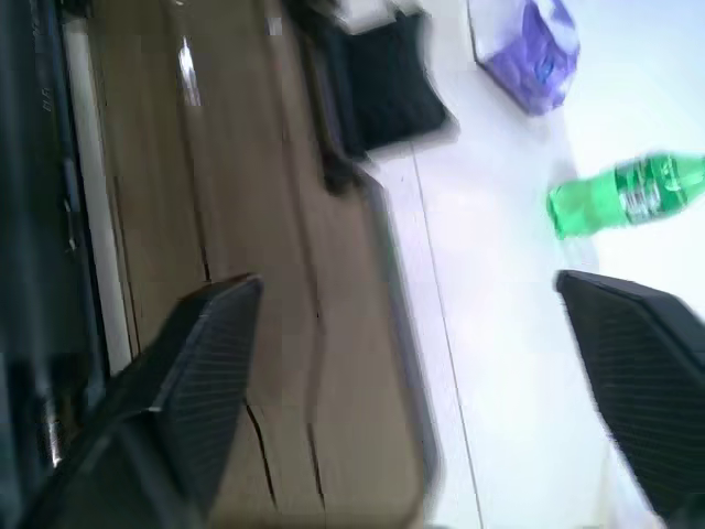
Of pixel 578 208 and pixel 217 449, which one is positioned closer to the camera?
pixel 217 449

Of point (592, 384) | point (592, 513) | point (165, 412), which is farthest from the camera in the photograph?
point (592, 513)

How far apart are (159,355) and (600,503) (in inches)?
15.97

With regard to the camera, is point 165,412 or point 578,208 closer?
point 165,412

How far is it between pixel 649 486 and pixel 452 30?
39.9 centimetres

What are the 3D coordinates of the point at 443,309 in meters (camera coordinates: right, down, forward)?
(0.054, 0.026, 0.250)

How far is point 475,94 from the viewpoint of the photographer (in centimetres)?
38.5

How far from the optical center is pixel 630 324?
0.242 ft

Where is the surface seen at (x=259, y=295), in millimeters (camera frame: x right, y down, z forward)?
(-20, 7, 96)

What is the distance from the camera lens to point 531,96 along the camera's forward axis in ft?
1.475

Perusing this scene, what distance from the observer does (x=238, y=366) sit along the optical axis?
0.269 ft

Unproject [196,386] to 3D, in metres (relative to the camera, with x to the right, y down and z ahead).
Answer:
(-0.023, 0.019, 0.066)

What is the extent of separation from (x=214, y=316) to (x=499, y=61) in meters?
0.417

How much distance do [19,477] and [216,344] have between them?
4.4 cm

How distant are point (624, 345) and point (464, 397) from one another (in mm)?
178

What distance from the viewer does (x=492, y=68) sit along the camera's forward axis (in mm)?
411

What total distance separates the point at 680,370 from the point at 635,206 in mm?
424

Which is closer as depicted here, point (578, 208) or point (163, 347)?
point (163, 347)

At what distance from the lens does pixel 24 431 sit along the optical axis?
0.078 metres

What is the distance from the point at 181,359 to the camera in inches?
2.50

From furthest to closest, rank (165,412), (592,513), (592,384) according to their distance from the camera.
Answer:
(592,513)
(592,384)
(165,412)

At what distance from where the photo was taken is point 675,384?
6.3cm

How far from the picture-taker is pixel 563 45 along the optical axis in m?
0.429
